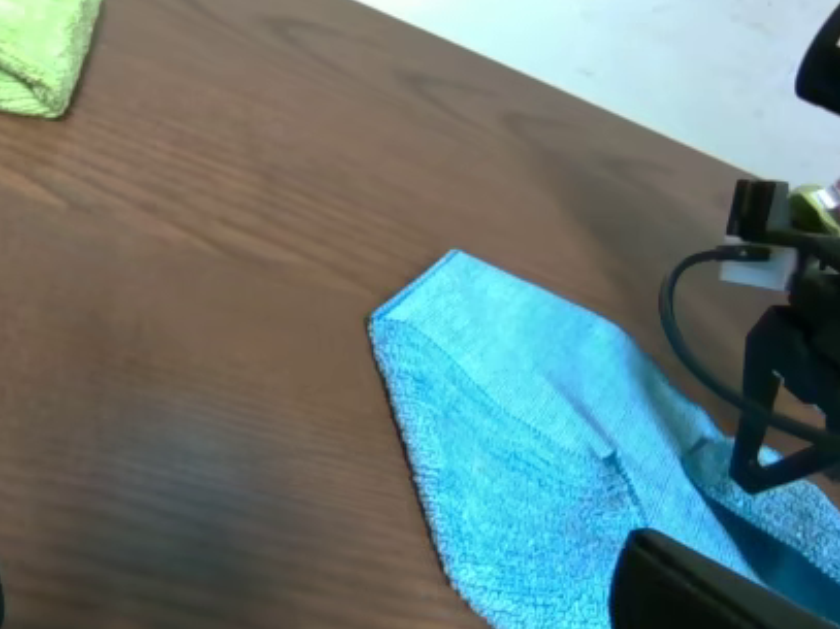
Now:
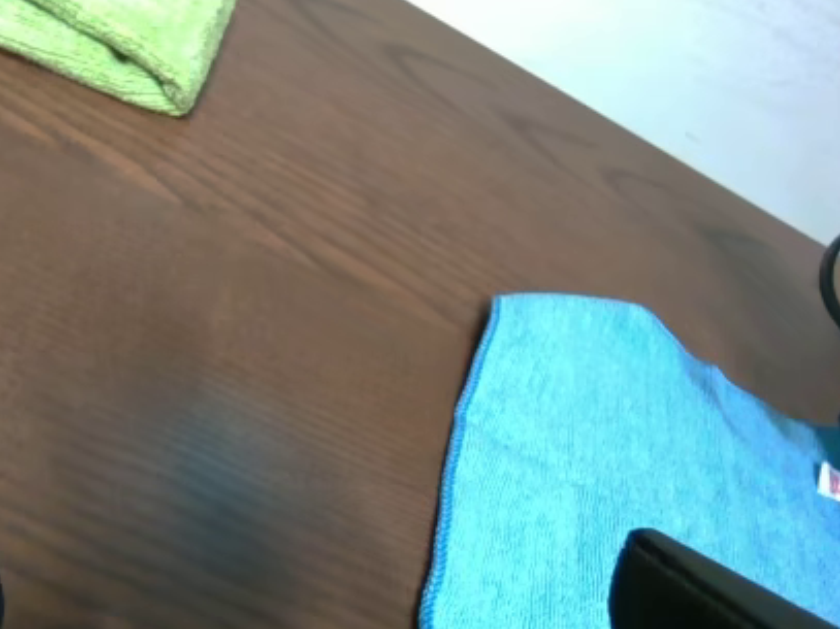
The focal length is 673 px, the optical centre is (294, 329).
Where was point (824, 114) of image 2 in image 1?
[704, 35]
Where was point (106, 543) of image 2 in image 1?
[22, 563]
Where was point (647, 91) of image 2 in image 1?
[536, 33]
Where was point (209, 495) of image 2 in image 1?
[127, 498]
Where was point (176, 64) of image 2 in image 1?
[41, 65]
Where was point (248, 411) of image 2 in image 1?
[160, 407]
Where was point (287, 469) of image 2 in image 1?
[207, 458]
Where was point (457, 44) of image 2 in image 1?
[342, 9]
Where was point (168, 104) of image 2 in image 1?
[41, 106]
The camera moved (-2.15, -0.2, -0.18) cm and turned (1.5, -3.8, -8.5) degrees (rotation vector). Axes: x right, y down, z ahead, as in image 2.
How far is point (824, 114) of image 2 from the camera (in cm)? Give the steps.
Match in image 1: (704, 35)
Lens distortion: too large to triangulate
Depth: about 60.4 cm
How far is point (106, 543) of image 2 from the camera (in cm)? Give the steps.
Match in image 1: (22, 563)
Lens distortion: small
Corrected for the turn = (22, 563) rotated by (-1.5, 3.8, 8.5) degrees = (38, 538)
Shift in x = 38 - 106 = -68 px
Pixels from centre = 38 - 294 = -256 px
Depth = (focal length * move right - pixels from centre * move ahead) / shift = (673 * (-2.15) - (-256) * (-0.18)) / (-68) = (-1446.95 - 46.08) / (-68) = -1493.03 / (-68) = 22.0 cm
